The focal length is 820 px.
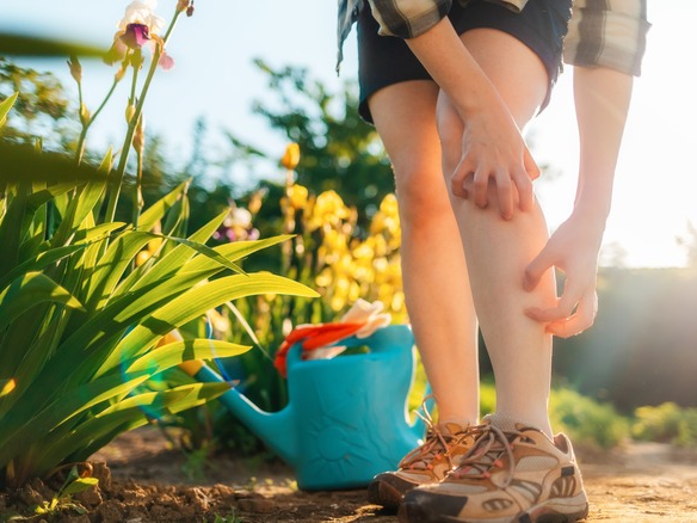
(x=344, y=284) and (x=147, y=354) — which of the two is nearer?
(x=147, y=354)

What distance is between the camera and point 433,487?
3.86 ft

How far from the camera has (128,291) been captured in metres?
1.43

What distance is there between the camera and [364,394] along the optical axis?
6.66 feet

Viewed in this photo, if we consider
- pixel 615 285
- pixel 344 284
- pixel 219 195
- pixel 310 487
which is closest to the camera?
pixel 310 487

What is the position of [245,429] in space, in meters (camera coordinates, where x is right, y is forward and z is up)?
(-0.38, 3.01, -0.61)

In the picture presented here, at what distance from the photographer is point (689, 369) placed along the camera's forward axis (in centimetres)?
721

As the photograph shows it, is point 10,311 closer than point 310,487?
Yes

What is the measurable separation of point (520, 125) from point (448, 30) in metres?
0.23

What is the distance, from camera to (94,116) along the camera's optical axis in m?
1.46

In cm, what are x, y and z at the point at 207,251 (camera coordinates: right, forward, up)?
(-22, 129, 2)

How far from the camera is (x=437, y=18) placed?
125 cm

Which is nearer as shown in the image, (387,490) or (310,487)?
(387,490)

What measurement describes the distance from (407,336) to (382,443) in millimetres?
279

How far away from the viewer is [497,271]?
1.23 metres

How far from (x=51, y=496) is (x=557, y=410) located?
184 inches

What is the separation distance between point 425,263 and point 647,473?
1885 mm

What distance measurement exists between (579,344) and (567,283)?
23.8 feet

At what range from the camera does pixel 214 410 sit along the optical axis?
306 cm

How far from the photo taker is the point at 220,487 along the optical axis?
1713 millimetres

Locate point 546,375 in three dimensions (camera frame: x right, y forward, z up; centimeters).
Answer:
(30, 125, -17)

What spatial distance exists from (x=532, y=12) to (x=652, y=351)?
690cm

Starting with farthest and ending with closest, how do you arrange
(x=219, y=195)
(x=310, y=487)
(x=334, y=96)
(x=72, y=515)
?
(x=334, y=96) → (x=219, y=195) → (x=310, y=487) → (x=72, y=515)
